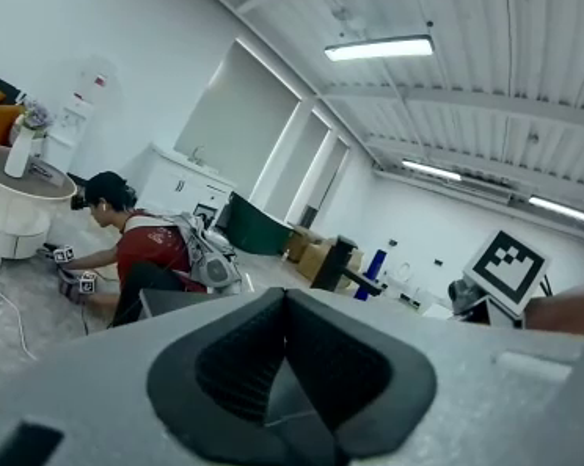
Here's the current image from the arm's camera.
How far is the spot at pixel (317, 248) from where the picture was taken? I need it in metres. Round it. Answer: 3.73 m
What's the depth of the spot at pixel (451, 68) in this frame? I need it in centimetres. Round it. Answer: 190 cm
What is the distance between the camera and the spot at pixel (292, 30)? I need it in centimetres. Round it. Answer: 239 cm
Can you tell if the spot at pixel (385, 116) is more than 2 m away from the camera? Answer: yes
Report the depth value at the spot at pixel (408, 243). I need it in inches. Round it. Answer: 204 in
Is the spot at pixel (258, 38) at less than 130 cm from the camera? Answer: no
